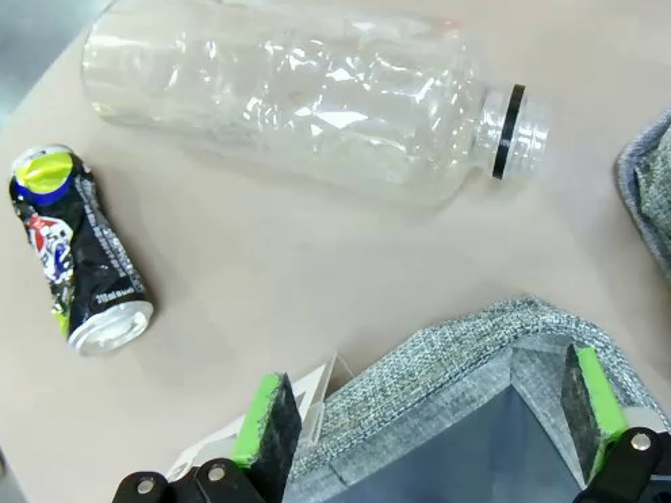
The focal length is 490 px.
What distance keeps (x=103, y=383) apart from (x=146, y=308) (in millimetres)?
78

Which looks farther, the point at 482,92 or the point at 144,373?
the point at 144,373

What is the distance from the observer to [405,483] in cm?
23.0

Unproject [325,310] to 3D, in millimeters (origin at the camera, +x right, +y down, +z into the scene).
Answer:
(-5, 31, 256)

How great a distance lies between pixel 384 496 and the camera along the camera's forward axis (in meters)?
0.233

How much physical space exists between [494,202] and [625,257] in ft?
0.239

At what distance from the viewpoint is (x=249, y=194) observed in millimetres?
275

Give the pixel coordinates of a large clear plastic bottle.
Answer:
(307, 99)

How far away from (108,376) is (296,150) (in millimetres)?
192

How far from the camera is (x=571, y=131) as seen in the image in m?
0.226

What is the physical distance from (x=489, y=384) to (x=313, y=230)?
0.395 ft

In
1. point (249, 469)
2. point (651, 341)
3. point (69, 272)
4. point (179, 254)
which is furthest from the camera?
point (179, 254)

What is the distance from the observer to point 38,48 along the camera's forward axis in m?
1.517

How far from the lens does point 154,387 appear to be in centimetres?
28.4

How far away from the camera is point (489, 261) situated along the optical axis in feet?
0.766

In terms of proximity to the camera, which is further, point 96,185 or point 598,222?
point 96,185

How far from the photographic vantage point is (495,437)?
0.717 ft

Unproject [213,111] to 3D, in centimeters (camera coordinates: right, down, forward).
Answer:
(-7.1, -8.1, 27.2)

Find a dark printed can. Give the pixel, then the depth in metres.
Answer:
(80, 249), 0.255 metres
